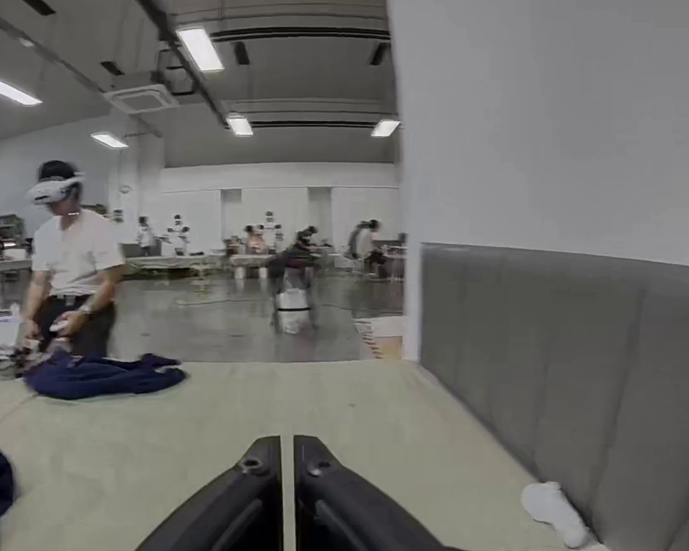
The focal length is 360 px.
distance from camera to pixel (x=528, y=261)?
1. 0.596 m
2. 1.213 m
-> 1.
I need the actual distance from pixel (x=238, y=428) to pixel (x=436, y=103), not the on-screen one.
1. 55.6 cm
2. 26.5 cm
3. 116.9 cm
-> 3.
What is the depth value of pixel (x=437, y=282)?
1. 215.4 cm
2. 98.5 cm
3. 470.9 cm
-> 2.
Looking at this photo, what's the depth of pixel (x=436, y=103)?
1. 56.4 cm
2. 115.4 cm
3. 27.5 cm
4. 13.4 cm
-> 2.
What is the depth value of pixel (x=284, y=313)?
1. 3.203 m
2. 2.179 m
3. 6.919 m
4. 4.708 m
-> 1.
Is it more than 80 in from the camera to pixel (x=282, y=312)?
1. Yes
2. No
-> 1.
